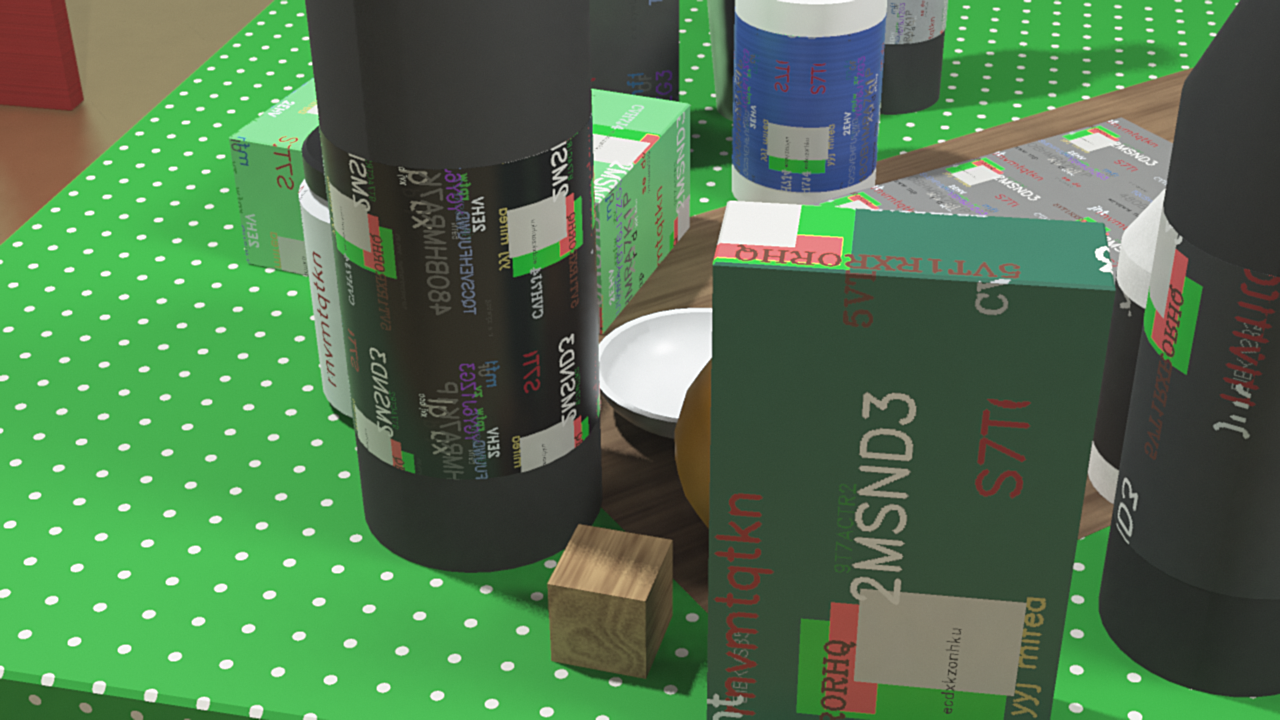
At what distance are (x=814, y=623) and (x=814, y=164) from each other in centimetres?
35.3

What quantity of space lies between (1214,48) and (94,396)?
453 mm

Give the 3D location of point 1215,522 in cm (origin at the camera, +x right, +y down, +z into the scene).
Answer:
(17.2, 4.9, 52.5)

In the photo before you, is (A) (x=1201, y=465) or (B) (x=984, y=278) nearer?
(B) (x=984, y=278)

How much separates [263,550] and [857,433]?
0.817 ft

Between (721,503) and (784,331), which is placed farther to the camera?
(721,503)

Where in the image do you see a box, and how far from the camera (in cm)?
[897, 459], 47.6 cm

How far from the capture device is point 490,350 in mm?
565

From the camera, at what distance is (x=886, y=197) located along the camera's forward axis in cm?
81.0

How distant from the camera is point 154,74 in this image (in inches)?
125.97

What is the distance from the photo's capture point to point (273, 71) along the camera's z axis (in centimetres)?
99.8

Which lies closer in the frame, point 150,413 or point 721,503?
point 721,503

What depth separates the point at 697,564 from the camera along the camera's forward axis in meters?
0.615

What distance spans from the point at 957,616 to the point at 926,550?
0.082 feet

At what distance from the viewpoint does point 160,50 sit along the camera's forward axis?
3298mm

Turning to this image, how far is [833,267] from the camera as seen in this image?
1.474ft

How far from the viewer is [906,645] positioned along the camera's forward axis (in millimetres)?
509

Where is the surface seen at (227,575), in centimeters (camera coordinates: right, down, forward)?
(-14.4, 7.5, 61.2)
